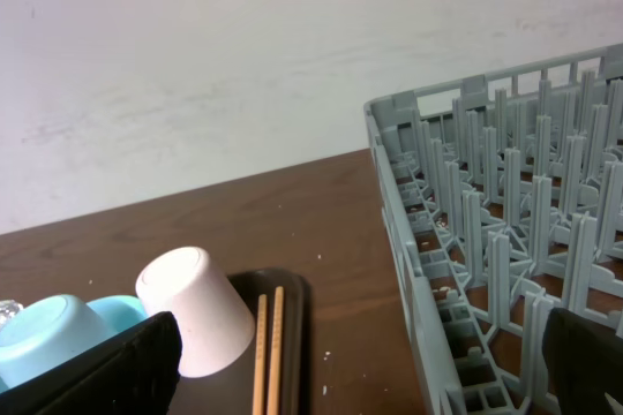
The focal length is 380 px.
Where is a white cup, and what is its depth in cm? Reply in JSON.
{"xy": [184, 286], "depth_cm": 26.6}
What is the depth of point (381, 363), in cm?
27.4
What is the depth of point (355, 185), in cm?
51.9
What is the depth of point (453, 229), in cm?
35.7
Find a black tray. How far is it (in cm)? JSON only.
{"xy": [216, 393], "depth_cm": 27.8}
